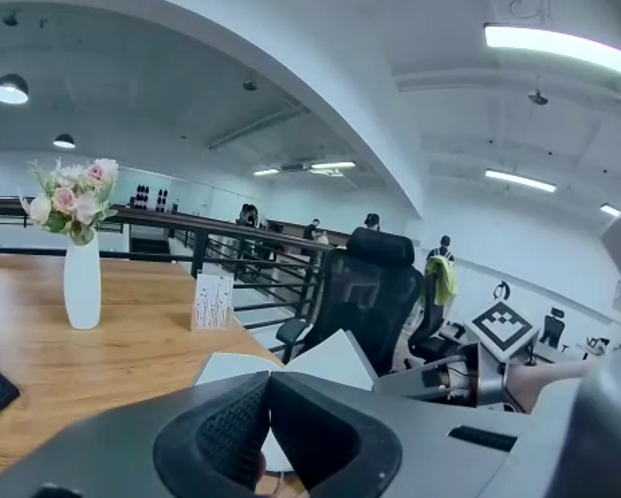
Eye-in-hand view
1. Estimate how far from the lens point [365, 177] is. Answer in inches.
about 202.5 inches
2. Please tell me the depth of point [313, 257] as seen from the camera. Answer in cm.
about 215.6 centimeters
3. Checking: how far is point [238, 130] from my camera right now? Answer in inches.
about 172.9 inches
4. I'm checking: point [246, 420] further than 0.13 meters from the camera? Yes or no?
no
